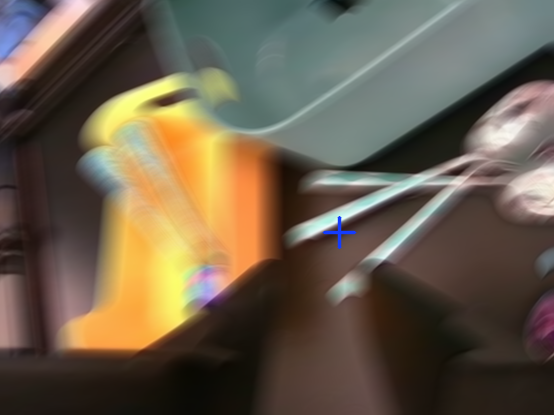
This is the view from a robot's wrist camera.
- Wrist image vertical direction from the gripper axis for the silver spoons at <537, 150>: Up
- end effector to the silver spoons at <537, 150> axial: 113mm
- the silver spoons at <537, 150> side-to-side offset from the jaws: Right 135mm
